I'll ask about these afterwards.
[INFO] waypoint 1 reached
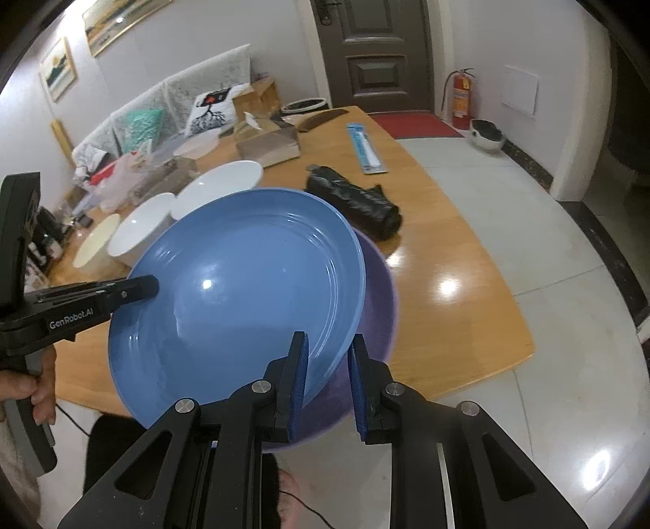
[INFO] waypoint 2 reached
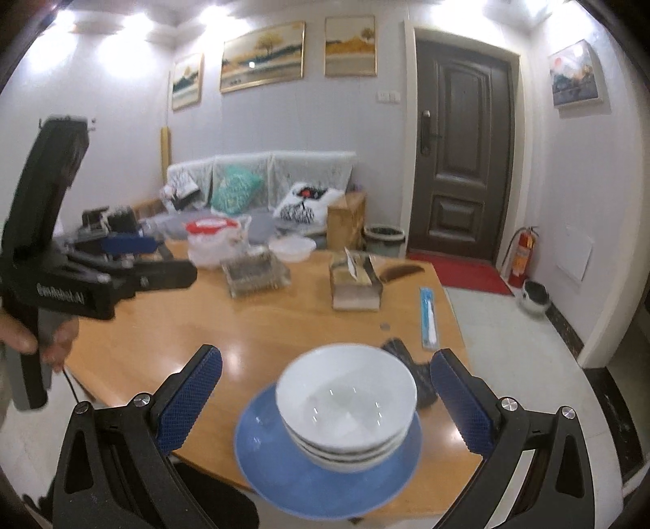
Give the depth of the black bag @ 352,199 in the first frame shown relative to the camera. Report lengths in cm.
24.1 cm
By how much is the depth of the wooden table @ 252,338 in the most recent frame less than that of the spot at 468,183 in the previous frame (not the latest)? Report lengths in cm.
60.7 cm
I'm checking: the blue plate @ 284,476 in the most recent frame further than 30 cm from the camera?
no
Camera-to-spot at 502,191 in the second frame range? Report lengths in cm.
167.8 cm
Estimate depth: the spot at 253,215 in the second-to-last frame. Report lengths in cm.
20.1 cm
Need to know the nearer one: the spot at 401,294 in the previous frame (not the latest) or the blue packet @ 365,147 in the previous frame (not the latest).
the spot at 401,294 in the previous frame (not the latest)
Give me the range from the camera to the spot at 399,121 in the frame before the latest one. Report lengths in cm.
160.5 cm
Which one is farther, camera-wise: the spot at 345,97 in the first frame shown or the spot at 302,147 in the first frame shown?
the spot at 345,97 in the first frame shown
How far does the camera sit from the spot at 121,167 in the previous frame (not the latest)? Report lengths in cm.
39.8 cm
